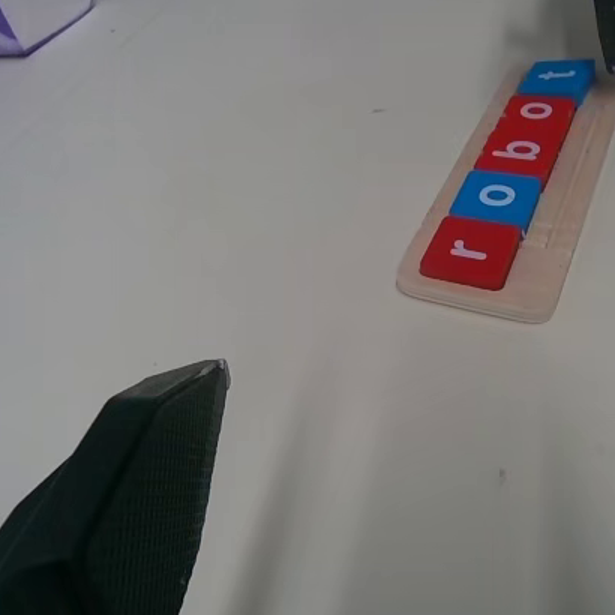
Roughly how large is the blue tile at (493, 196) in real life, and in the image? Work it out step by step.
True size ≈ 3.0 cm
Edges: (460, 188), (534, 207)
Size in the image = √((534 - 460)² + (207 - 188)²) = 76 px
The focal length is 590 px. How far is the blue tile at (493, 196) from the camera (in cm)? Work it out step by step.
Distance = focal length · true size / size in the image = 590 · 3.0 / 76 = 23.3 cm
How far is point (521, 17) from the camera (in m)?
0.33
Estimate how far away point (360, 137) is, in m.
0.28
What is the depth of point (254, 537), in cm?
16.3
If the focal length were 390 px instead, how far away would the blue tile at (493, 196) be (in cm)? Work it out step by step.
Distance = focal length · true size / size in the image = 390 · 3.0 / 76 = 15.4 cm
